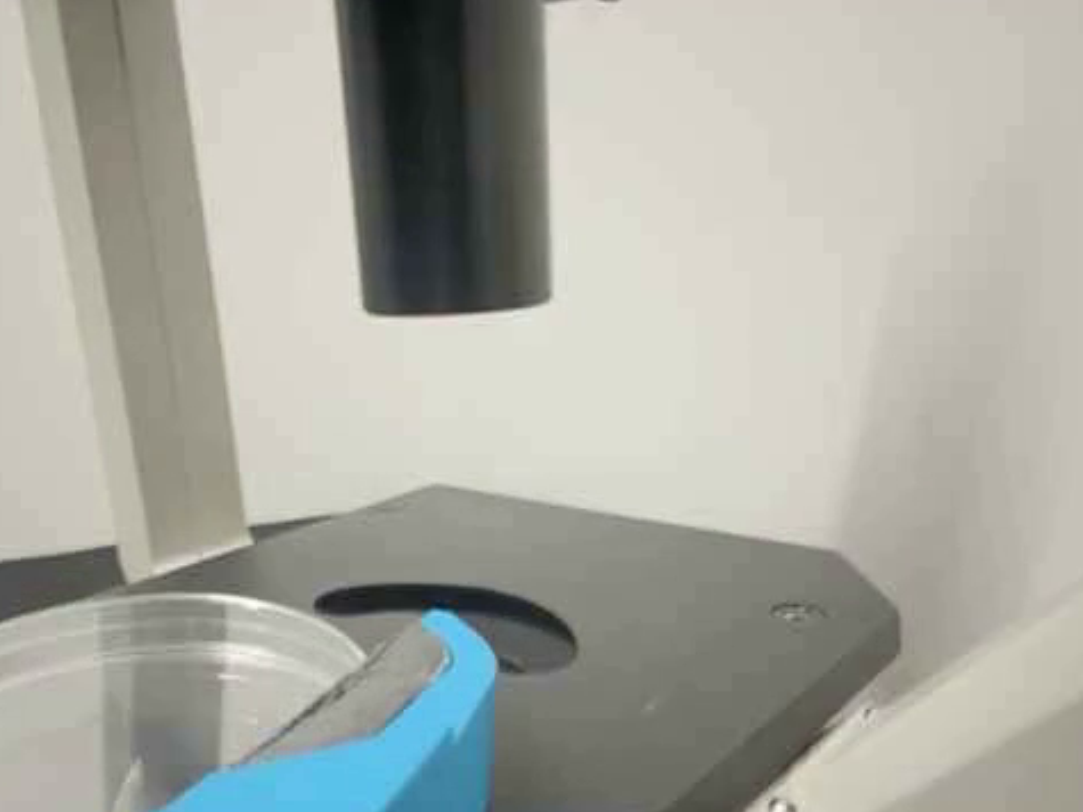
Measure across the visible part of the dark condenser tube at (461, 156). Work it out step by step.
Real size ≈ 4.5 cm
Edge pixels: (348, 157), (544, 156)
Size in pixels = √((544 − 348)² + (157 − 156)²) = 196 px
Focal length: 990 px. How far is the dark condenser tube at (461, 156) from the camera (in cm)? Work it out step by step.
Depth = focal length × real size / size in pixels = 990 × 4.5 / 196 = 22.7 cm
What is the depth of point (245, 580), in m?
0.313
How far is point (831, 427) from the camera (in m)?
0.432
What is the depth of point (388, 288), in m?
0.235
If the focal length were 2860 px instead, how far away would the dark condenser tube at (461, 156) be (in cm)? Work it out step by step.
Depth = focal length × real size / size in pixels = 2860 × 4.5 / 196 = 65.7 cm
